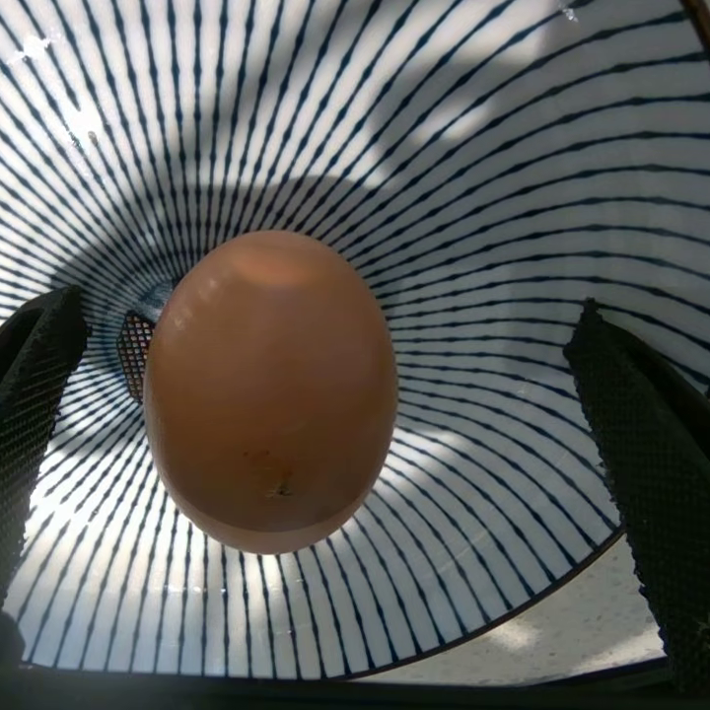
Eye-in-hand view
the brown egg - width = 4.1 cm
